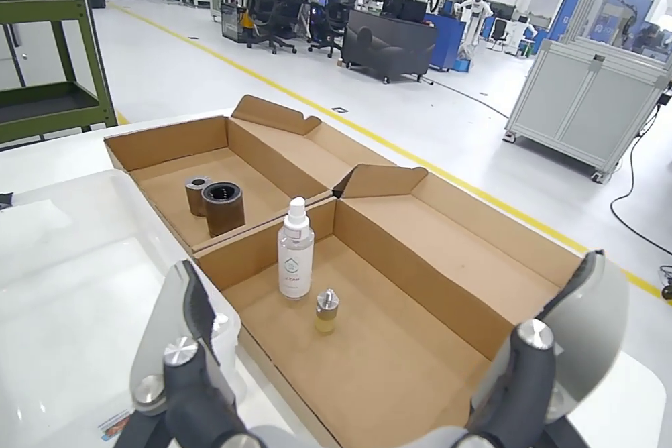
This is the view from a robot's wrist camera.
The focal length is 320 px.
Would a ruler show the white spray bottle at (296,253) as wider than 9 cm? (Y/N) N.
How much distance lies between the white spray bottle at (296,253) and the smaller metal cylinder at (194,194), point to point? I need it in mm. 222
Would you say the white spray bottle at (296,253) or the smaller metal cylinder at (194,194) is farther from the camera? smaller metal cylinder
